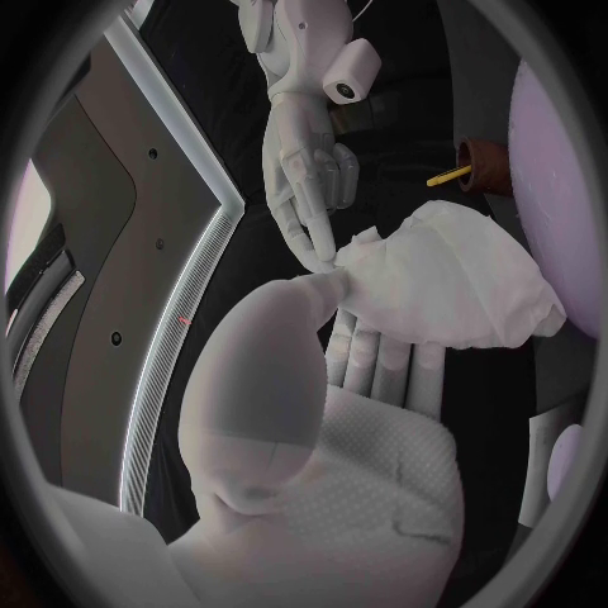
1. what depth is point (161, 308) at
40.1 in
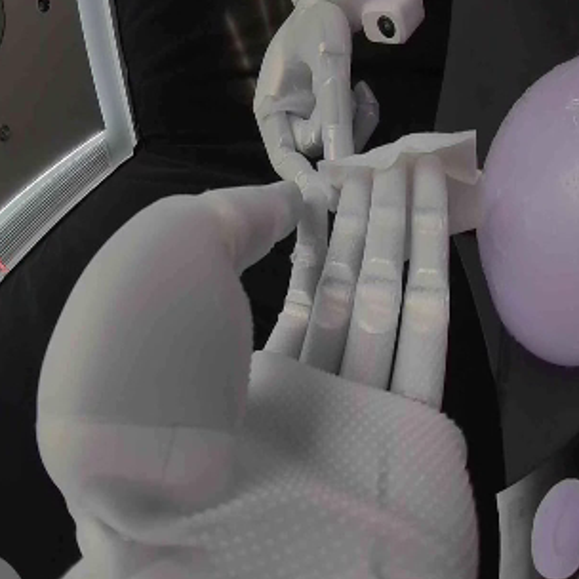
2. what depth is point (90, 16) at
29.7 in
